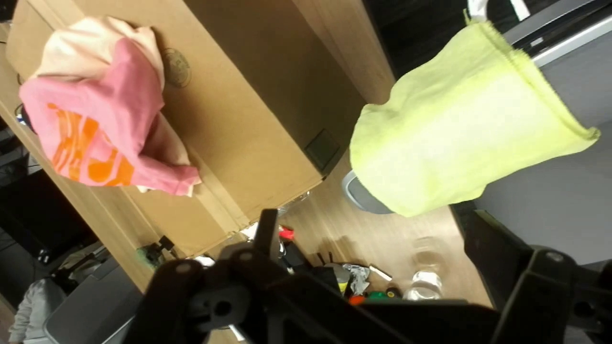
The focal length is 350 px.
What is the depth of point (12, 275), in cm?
250.9
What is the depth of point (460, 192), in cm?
30.6
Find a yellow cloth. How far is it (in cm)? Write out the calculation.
Position in the image: (459, 134)
Endpoints: (390, 209), (538, 68)
Span in pixels = sqrt((538 - 390)^2 + (209 - 68)^2) = 204 px
True span ≈ 15.5 cm
Depth = focal length * true span / span in pixels = 350 * 15.5 / 204 = 26.6 cm
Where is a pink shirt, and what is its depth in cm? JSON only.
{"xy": [120, 95], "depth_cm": 39.7}
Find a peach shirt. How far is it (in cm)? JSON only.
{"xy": [91, 43], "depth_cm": 44.8}
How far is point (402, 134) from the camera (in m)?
0.287
